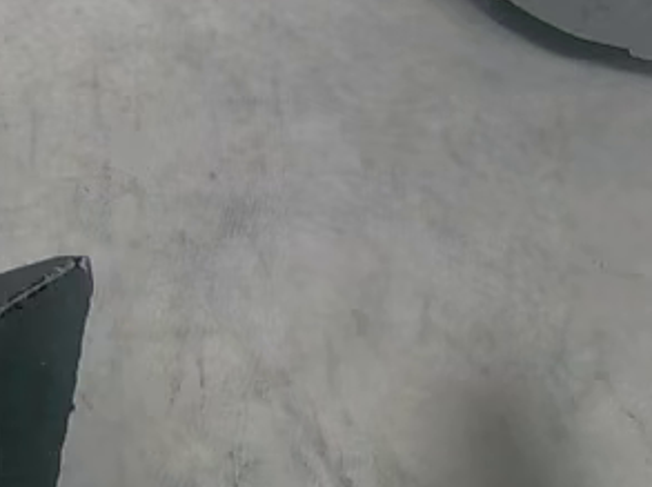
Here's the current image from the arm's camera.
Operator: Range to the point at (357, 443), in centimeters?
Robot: The camera is 10.5 centimeters from the point at (357, 443).
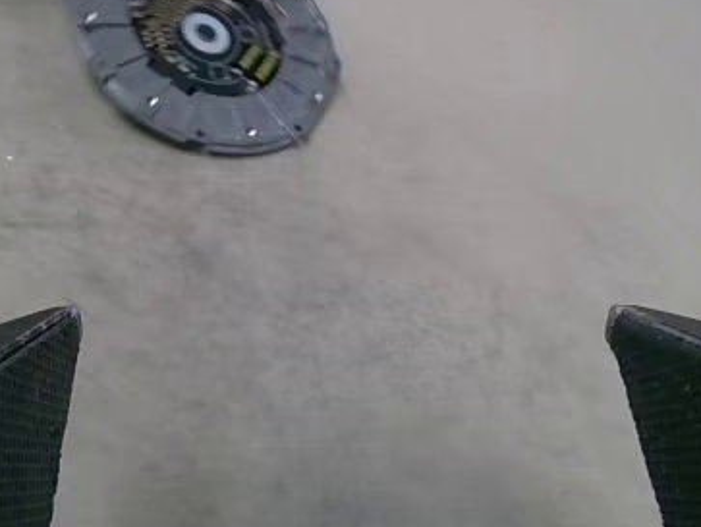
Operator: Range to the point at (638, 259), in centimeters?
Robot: The camera is 24.3 centimeters from the point at (638, 259).
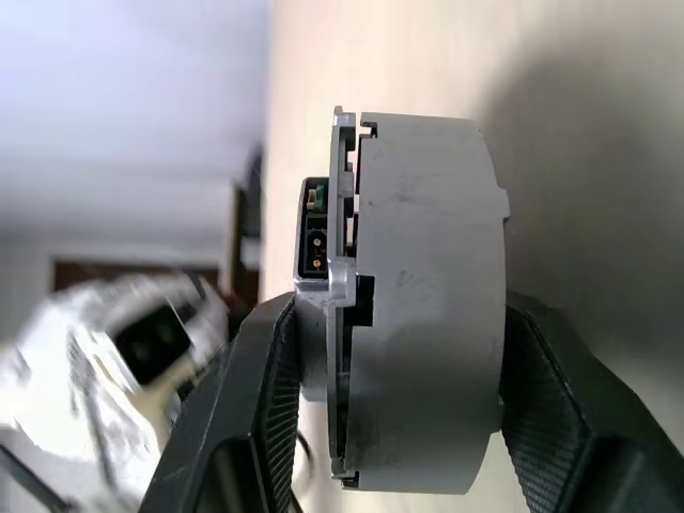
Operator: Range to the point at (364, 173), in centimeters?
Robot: The camera is 8.1 centimeters from the point at (364, 173).
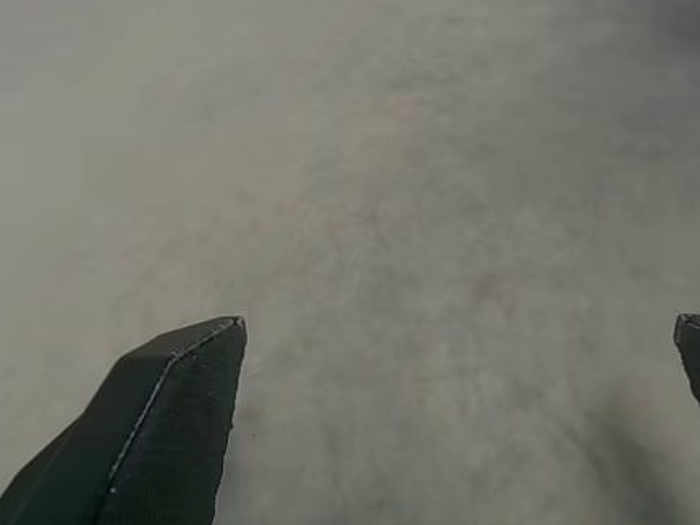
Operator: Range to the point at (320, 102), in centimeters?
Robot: The camera is 21.1 centimeters from the point at (320, 102).
